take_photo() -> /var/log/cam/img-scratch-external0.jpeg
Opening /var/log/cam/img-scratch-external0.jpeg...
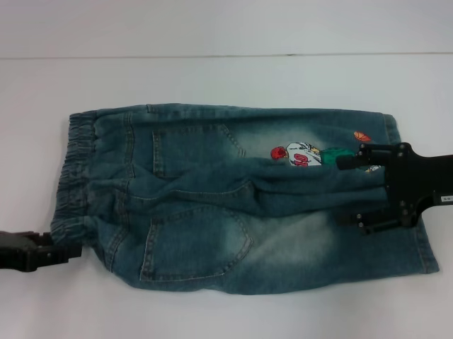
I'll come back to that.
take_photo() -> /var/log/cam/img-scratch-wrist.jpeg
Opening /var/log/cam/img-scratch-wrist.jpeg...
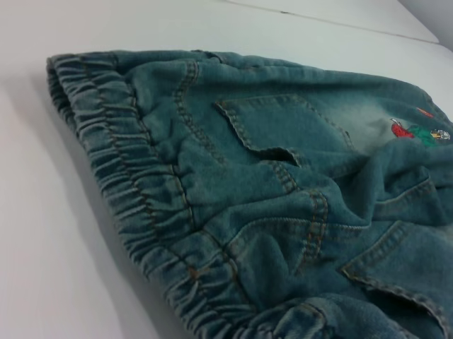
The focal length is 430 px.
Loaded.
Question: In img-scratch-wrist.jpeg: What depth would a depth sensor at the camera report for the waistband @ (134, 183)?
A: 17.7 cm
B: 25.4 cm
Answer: B: 25.4 cm

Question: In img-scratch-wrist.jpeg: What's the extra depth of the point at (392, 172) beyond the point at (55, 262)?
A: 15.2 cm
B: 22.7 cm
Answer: A: 15.2 cm

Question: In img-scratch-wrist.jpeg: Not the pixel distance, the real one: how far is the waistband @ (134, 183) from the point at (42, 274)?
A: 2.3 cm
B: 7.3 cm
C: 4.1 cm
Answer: B: 7.3 cm

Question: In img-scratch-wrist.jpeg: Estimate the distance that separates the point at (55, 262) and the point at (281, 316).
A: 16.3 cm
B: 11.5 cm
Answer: B: 11.5 cm

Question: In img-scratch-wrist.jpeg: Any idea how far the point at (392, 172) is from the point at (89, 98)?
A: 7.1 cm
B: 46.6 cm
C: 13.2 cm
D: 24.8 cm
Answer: D: 24.8 cm

